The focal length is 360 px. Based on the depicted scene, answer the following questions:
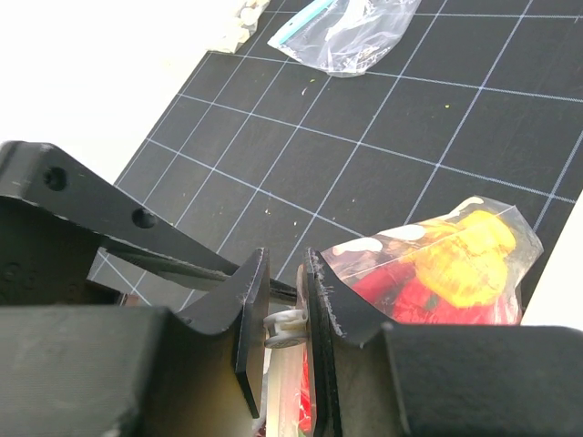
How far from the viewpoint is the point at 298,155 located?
0.49 metres

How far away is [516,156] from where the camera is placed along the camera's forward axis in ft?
1.16

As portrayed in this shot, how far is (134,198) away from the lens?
621mm

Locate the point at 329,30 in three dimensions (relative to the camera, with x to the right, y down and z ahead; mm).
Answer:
(55, -286, 541)

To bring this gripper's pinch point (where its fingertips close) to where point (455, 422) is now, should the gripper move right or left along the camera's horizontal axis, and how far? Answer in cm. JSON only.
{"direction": "right", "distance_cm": 1.6}

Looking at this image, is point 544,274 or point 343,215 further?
point 343,215

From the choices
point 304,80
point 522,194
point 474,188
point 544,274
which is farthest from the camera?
point 304,80

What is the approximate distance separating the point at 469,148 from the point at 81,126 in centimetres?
63.4

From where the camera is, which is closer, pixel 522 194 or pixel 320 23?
pixel 522 194

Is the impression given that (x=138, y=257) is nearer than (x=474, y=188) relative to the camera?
Yes

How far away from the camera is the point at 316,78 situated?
1.751 ft

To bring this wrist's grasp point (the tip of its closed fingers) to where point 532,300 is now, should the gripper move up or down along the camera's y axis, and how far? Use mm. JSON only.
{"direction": "down", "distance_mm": 50}

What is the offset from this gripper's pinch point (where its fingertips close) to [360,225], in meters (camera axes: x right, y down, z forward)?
(0.078, -0.010, 0.252)

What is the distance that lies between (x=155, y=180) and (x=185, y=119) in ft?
0.42

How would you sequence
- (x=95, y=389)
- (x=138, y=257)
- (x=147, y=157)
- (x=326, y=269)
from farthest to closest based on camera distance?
(x=147, y=157) → (x=138, y=257) → (x=326, y=269) → (x=95, y=389)

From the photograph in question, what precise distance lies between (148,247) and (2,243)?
1.75 inches

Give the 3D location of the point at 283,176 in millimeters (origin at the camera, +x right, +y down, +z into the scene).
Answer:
(-12, -57, 483)

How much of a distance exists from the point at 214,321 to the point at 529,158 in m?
0.38

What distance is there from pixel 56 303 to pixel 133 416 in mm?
129

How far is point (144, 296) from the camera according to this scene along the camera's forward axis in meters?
0.51

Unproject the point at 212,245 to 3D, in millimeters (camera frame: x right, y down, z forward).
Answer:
(-110, 38, 490)

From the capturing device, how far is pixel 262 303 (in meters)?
0.09

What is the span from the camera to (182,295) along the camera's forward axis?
47.7 cm

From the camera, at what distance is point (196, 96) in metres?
0.66

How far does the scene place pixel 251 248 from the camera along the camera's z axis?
1.498 ft

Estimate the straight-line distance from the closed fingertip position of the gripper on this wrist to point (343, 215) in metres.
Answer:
0.27

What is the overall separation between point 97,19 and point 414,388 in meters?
0.75
